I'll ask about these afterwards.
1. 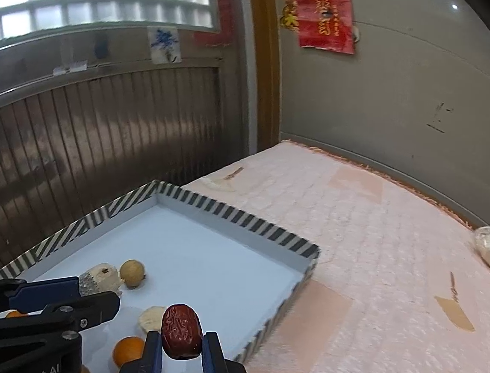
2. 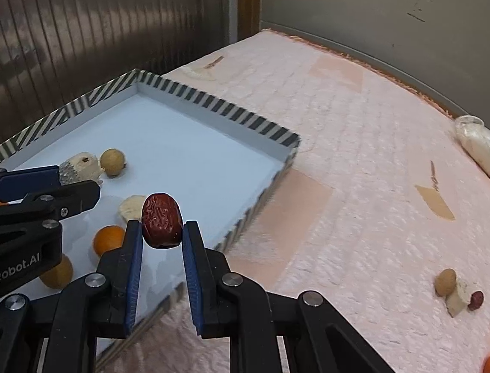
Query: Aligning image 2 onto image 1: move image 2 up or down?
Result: down
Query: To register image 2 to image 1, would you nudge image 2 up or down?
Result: down
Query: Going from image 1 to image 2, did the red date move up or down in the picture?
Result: up
